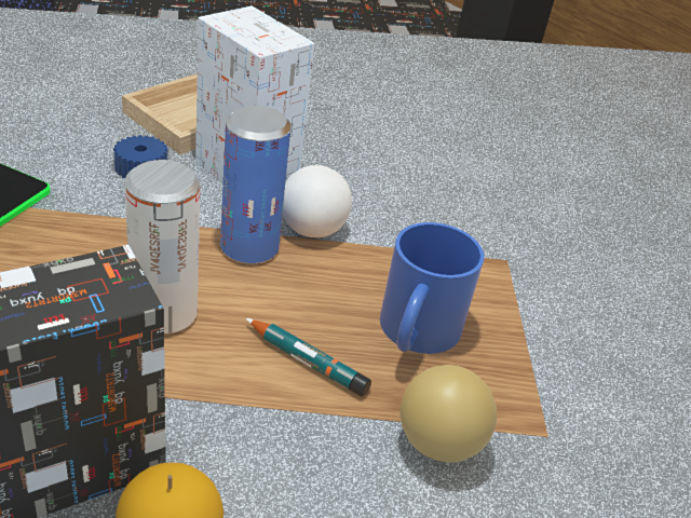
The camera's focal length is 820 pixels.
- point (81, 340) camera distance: 43.4 centimetres.
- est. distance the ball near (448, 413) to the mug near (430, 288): 11.5 centimetres.
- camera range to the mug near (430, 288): 62.3 centimetres.
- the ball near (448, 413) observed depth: 54.1 centimetres.
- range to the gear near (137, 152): 80.3 centimetres.
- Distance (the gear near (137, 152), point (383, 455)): 40.5 centimetres.
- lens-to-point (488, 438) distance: 55.7 centimetres.
